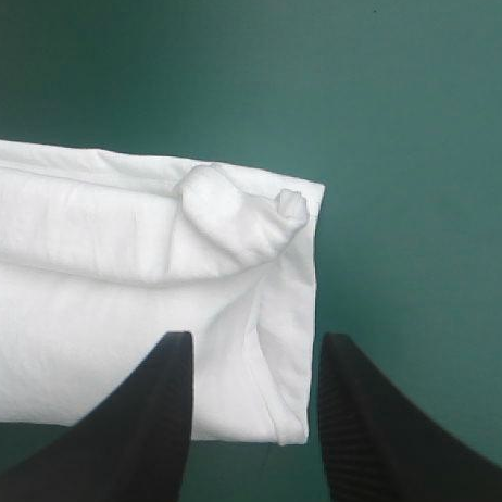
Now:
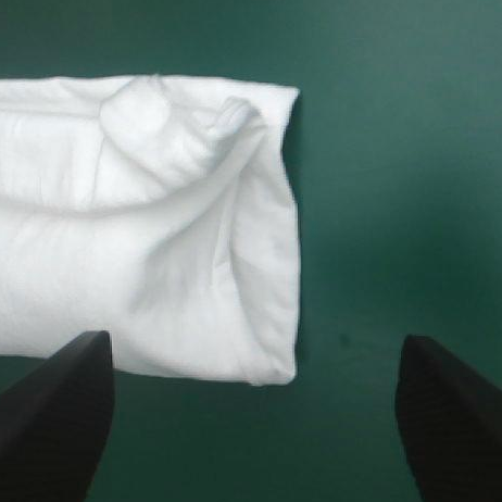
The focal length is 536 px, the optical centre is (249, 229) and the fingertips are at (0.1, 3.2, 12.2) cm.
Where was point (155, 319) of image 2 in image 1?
[205, 383]
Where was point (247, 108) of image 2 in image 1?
[303, 200]
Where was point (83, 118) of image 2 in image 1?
[148, 195]
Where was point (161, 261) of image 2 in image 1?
[214, 329]
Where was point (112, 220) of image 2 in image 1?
[172, 290]
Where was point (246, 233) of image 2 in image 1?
[269, 305]
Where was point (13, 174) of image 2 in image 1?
[63, 241]
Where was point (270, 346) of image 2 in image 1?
[292, 409]
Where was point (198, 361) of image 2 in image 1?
[238, 422]
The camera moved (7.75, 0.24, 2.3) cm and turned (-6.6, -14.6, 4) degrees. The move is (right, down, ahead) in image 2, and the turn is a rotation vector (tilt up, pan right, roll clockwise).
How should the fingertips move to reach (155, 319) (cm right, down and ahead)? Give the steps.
In image 1: (205, 383)
Lens distortion: small
Without the rotation = (205, 383) rotated by (6.6, 14.6, -4) degrees = (351, 317)
Disparity in x = 351 - 155 = 196 px
Pixels from centre = 351 - 249 = 102 px
Depth = (focal length * move right - pixels from centre * move ahead) / disparity = (536 * 7.75 - 102 * 2.3) / 196 = (4154 - 234.6) / 196 = 3919.4 / 196 = 20.0 cm
Right of the camera = (x - centre x) * depth / focal length = (155 - 249) * 20.0 / 536 = -3.5 cm
Down from the camera = (y - centre y) * depth / focal length = (319 - 229) * 20.0 / 536 = 3.4 cm
Offset = (right, down, depth) - fingertips = (-3.5, 3.4, 20.0) - (0.1, 3.2, 12.2) = (-3.6, 0.2, 7.8) cm
Between the fingers? no
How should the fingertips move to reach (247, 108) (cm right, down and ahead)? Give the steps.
In image 1: (303, 200)
Lens distortion: small
Without the rotation = (303, 200) rotated by (6.6, 14.6, -4) degrees = (445, 124)
Disparity in x = 445 - 247 = 198 px
Pixels from centre = 445 - 249 = 196 px
Depth = (focal length * move right - pixels from centre * move ahead) / disparity = (536 * 7.75 - 196 * 2.3) / 198 = (4154 - 450.8) / 198 = 3703.2 / 198 = 18.7 cm
Right of the camera = (x - centre x) * depth / focal length = (247 - 249) * 18.7 / 536 = -0.1 cm
Down from the camera = (y - centre y) * depth / focal length = (108 - 229) * 18.7 / 536 = -4.2 cm
Offset = (right, down, depth) - fingertips = (-0.1, -4.2, 18.7) - (0.1, 3.2, 12.2) = (-0.2, -7.4, 6.5) cm
Between the fingers? no
